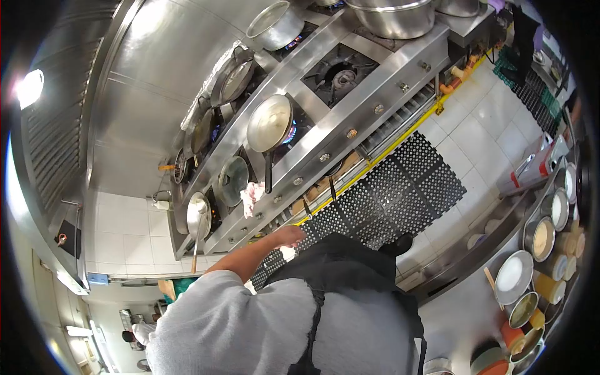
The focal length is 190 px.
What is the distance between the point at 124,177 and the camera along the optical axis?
1.372 m

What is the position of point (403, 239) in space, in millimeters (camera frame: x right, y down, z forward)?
(728, 392, 1153)

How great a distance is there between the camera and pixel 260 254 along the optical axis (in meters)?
0.490

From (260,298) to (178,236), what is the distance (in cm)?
190.3

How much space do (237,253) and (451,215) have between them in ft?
4.310

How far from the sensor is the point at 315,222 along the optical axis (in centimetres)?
161.6

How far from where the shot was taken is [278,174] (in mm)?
897

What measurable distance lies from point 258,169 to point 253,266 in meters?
0.690

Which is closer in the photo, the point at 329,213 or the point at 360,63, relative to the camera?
the point at 360,63

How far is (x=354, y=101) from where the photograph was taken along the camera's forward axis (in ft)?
2.356

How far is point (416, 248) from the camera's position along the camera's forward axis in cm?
111.3

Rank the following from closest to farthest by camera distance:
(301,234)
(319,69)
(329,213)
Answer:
(301,234) < (319,69) < (329,213)

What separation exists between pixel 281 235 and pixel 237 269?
0.229 m

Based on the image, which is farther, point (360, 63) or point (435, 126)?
point (435, 126)

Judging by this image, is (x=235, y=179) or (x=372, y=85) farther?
(x=235, y=179)

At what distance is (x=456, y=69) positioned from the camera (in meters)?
0.848

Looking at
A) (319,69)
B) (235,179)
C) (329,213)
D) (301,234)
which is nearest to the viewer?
(301,234)

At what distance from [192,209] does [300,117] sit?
994 millimetres

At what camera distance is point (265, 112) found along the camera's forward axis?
90.1 centimetres

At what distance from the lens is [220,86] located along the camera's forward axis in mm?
1050

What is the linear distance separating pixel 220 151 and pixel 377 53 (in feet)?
3.867

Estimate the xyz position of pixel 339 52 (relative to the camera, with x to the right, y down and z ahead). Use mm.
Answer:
(203, -651, 778)

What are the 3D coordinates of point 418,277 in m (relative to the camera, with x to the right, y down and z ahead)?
(0.697, 0.545, 0.855)
